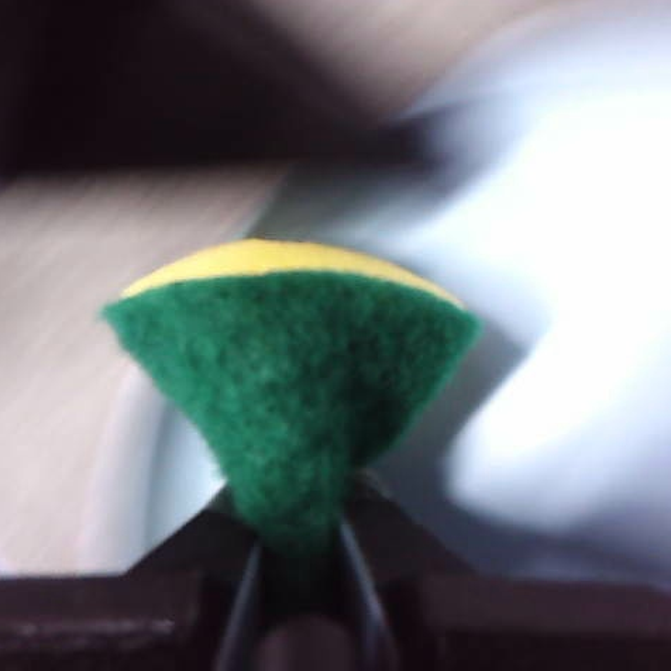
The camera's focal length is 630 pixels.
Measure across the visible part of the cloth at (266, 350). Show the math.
Actual size ~ 4.8 cm
Opposite edges: (158, 270), (392, 444)
Size in pixels = sqrt((392 - 158)**2 + (444 - 270)**2) = 292 px
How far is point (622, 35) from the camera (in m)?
0.181
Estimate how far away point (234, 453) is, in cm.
9.4
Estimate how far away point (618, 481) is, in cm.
15.9
